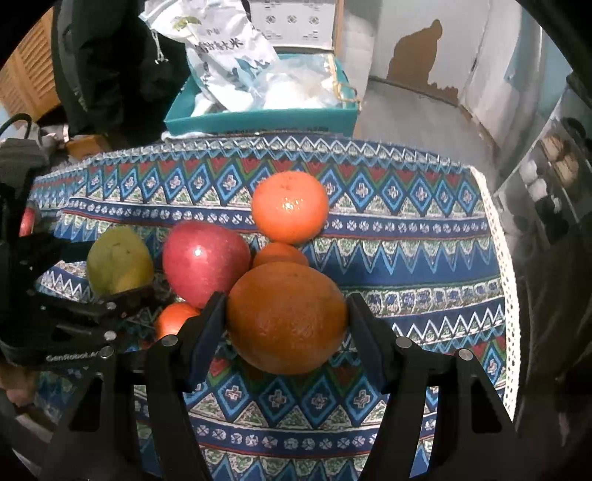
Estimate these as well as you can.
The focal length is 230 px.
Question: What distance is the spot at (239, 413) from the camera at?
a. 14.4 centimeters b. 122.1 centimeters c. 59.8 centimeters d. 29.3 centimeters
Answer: a

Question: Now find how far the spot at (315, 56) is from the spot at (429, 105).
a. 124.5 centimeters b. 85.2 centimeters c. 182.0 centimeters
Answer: a

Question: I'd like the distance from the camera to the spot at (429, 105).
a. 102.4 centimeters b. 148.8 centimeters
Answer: a

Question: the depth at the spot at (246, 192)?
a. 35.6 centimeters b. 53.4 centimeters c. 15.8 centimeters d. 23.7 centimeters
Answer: d

